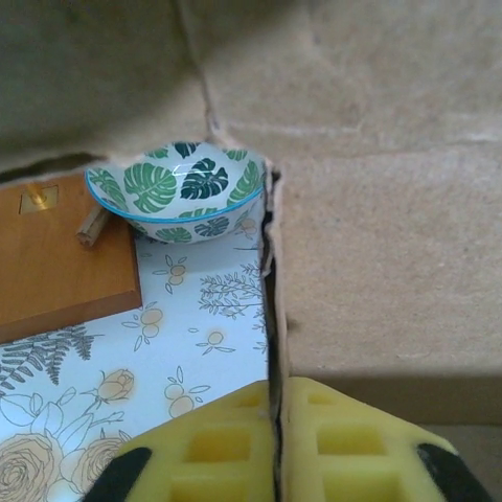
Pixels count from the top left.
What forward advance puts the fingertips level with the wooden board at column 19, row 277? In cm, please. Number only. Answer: 14.4
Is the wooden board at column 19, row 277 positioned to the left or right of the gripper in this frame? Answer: left
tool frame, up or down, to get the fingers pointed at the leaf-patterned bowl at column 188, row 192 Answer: down
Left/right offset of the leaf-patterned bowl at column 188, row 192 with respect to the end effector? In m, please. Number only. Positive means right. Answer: -0.069
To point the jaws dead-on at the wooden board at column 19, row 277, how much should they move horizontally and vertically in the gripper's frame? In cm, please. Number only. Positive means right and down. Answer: -15.9, 4.9
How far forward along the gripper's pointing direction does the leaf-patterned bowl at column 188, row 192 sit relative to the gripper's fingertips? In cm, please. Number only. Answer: 22.4
